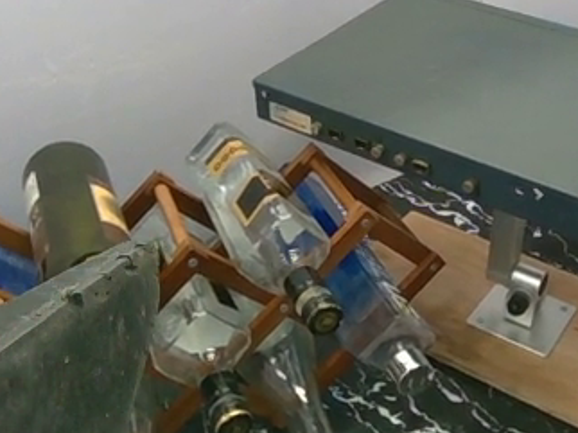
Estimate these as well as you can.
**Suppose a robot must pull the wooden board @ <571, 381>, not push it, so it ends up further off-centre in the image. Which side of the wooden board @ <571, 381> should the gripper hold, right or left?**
right

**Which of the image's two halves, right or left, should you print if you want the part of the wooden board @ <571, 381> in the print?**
right

